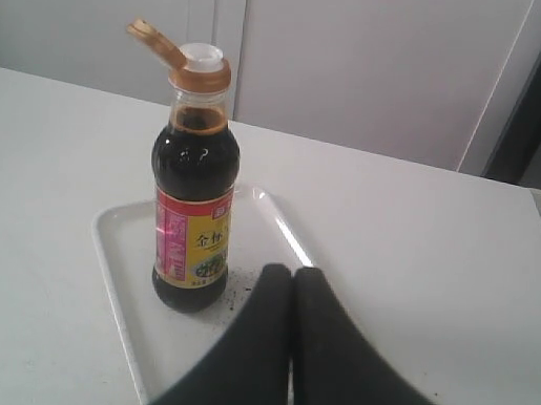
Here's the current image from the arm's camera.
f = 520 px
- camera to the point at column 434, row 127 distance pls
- 115.4 centimeters
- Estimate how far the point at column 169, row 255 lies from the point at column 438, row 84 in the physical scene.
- 85.0 centimeters
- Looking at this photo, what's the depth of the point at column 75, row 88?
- 74.1 centimeters
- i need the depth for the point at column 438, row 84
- 108.8 centimeters
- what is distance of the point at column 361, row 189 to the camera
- 64.7 centimeters
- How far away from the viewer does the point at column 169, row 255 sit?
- 42.5 centimeters
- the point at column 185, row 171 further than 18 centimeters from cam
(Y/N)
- Y
